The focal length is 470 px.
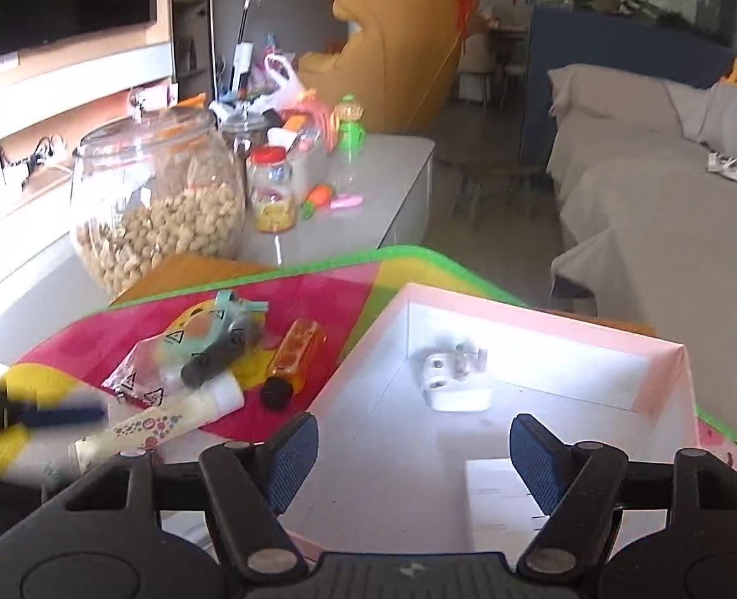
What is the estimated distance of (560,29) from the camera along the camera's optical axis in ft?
5.50

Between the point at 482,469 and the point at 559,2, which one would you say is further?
the point at 559,2

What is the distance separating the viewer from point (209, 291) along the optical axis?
438 mm

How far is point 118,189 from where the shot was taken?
1.863ft

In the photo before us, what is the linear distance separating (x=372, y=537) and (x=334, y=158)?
3.605 ft

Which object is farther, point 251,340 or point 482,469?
point 251,340

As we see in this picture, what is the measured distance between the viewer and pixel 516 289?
1.36 meters

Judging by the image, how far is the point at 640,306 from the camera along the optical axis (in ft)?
1.90

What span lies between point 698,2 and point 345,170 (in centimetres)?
205.2

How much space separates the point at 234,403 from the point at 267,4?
371.3 centimetres

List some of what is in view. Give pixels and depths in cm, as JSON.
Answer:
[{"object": "colourful mat", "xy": [341, 281], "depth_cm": 44.2}, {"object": "teal toy", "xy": [218, 326], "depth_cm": 34.1}, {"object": "black cap", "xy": [275, 394], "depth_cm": 30.5}, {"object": "pink-rimmed white box", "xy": [532, 326], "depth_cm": 28.8}, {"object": "cream tube", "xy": [172, 422], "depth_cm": 27.7}, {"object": "grey sofa", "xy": [722, 262], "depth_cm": 63.6}]

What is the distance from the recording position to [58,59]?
167.4cm

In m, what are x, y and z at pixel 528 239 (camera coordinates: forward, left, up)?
(1.624, -0.573, 0.217)

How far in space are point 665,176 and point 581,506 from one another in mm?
1199

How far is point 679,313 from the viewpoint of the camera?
523 millimetres

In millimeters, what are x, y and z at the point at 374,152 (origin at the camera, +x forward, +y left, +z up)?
(1245, -11, 400)

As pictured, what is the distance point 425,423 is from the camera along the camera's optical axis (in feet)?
0.98

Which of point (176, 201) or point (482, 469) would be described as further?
point (176, 201)
